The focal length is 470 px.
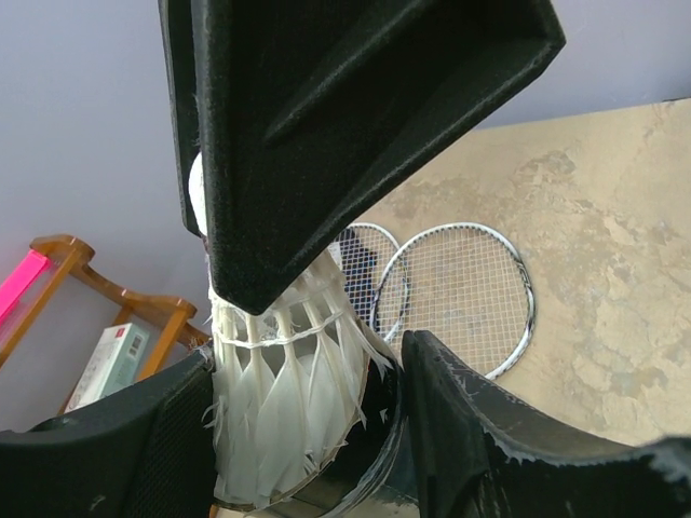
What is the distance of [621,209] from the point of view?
544 mm

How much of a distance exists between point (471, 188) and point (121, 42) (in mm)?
551

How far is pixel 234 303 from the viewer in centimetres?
9.9

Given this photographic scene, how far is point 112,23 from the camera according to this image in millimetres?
665

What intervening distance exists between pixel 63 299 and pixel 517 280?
1.913 feet

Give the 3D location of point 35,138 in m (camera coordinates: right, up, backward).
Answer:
(-0.390, 0.151, -0.587)

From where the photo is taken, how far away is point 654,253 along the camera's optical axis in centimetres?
49.4

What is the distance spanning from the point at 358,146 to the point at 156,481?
71 mm

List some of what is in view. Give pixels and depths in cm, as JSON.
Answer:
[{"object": "feather skirt", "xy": [290, 399], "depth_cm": 10.9}]

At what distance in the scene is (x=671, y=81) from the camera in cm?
61.9

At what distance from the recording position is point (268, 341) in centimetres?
10.8

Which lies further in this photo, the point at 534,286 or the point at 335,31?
the point at 534,286

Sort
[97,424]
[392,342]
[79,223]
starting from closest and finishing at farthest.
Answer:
[97,424]
[392,342]
[79,223]

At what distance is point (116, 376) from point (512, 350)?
0.46 metres

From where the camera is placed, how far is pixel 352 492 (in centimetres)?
12.2

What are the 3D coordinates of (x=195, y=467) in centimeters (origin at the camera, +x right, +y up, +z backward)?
(-3.3, -4.6, -10.1)

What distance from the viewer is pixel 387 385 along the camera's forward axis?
0.12 meters

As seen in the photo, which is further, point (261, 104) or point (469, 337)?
point (469, 337)
